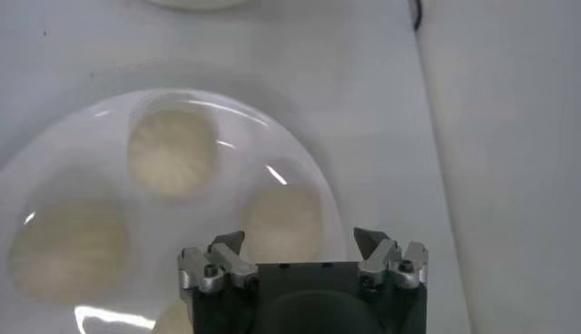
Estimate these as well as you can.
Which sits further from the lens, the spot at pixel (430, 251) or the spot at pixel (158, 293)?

The spot at pixel (430, 251).

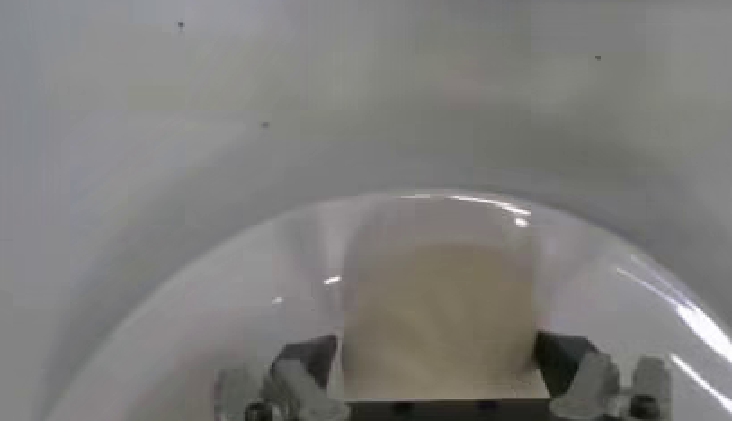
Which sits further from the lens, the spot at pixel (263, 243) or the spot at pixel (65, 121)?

The spot at pixel (65, 121).

